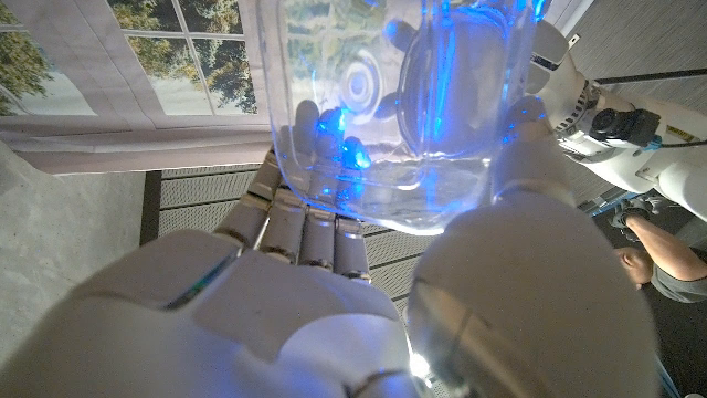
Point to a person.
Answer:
[663,260]

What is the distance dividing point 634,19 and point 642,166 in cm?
163.5

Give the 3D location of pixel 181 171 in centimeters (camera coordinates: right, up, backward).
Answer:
(-105.7, 20.0, -148.7)

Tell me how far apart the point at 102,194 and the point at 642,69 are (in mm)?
2569

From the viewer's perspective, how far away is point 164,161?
2.510 ft

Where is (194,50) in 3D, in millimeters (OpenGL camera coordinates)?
(-372, 333, -567)

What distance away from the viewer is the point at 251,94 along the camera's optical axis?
0.683 metres

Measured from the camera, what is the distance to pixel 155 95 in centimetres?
62.1

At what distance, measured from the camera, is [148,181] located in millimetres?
1411

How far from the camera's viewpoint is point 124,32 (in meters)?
0.510

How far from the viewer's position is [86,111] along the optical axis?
611mm

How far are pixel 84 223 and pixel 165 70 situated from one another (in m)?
0.720

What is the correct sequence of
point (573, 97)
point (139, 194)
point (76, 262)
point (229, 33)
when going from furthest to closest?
1. point (139, 194)
2. point (76, 262)
3. point (229, 33)
4. point (573, 97)

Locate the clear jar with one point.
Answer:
[376, 111]

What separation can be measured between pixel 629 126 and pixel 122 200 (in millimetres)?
1638

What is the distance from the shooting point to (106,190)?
105.6 cm

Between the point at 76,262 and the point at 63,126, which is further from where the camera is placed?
the point at 76,262

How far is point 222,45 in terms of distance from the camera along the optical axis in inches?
22.59

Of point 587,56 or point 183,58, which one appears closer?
point 183,58
